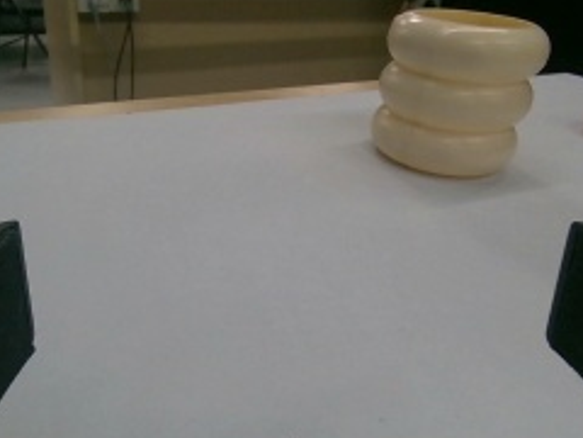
Does the right half of the photo contain more or less of the cup than the left half?
more
In the picture, is moving to the cup from the centre a move towards or away from the right edge?
towards
